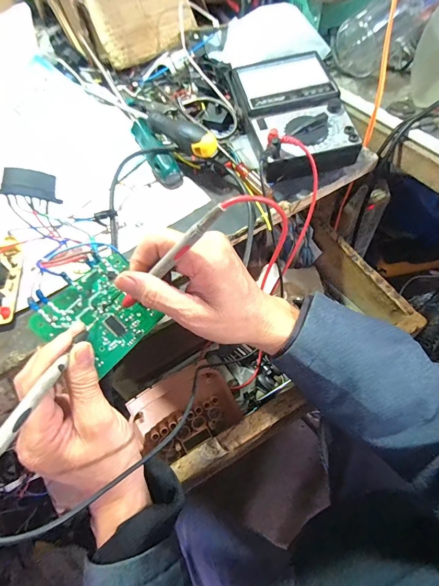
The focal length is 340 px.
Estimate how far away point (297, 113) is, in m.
0.379
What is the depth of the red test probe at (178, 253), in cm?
24.9
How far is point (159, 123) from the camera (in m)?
0.393
